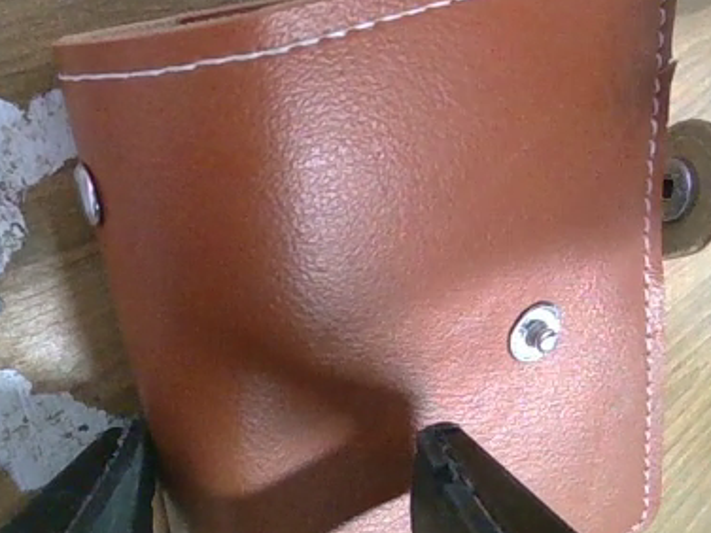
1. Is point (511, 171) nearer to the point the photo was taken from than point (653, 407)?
Yes.
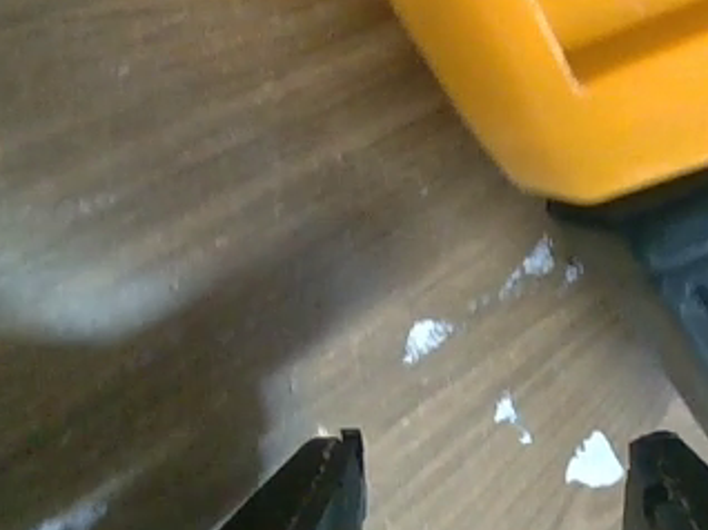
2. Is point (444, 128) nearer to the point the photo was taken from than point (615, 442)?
Yes.
